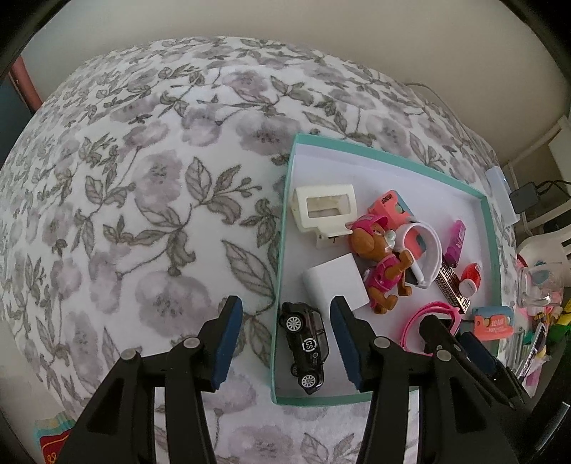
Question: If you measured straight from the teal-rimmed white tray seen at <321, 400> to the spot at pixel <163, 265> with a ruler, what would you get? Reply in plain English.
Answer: Close to 173 mm.

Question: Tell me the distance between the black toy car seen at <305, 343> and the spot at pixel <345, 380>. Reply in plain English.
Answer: The distance is about 70 mm.

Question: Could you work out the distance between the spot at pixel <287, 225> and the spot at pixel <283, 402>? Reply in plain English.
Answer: Estimated: 146 mm.

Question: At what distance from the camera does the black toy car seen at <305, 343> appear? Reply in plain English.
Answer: It's 138 mm away.

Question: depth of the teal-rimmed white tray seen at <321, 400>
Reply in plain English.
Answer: The teal-rimmed white tray seen at <321, 400> sits about 138 mm away.

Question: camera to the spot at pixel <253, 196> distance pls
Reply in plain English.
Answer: It's 199 mm away.

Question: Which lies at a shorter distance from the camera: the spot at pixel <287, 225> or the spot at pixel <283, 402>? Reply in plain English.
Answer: The spot at pixel <283, 402> is closer.

